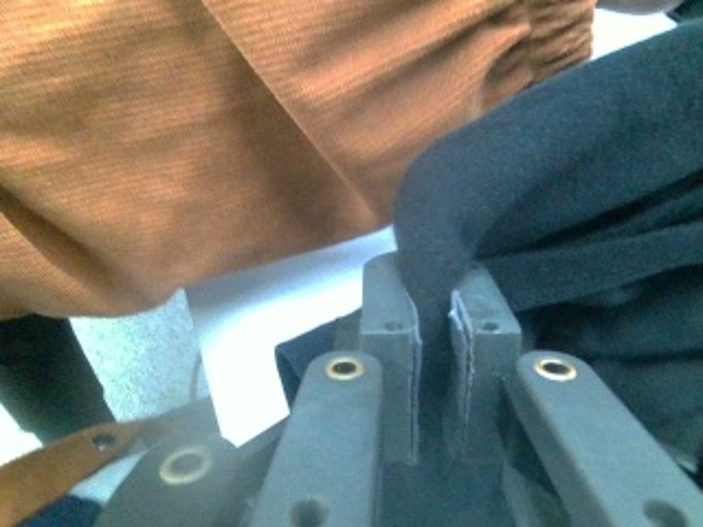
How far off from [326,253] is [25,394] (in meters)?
0.278

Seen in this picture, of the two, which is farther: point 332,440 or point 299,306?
point 299,306

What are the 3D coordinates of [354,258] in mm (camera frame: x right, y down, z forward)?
(2, -3, 237)

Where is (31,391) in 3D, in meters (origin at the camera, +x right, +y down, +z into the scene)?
(-0.237, 0.096, 0.364)

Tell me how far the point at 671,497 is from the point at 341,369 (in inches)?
1.71

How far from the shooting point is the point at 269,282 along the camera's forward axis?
23.2cm

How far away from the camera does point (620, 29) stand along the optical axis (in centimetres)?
30.9

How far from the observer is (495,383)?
0.077 metres

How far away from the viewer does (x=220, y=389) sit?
0.198 m

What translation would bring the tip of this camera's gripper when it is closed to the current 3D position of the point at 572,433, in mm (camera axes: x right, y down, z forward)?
(12, 12, -55)

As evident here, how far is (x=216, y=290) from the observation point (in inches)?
9.11

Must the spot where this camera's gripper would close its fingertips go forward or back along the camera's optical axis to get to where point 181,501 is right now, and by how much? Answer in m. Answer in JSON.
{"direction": "back", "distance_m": 0.059}

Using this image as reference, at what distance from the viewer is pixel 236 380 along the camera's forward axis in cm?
20.0

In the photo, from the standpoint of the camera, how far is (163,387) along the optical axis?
1021 millimetres

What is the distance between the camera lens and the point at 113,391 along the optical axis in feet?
3.372

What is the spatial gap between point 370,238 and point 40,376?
0.928 feet

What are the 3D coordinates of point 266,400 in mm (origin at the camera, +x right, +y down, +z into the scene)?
(-34, 55, 193)

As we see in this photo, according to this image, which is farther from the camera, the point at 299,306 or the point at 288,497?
the point at 299,306

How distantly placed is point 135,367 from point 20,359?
76.4 centimetres

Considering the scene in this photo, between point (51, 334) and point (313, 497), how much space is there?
1.240ft

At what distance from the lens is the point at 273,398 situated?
193 millimetres

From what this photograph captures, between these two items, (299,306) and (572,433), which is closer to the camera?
(572,433)

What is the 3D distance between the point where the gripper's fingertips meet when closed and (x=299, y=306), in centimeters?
11.6

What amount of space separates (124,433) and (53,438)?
3.65 inches
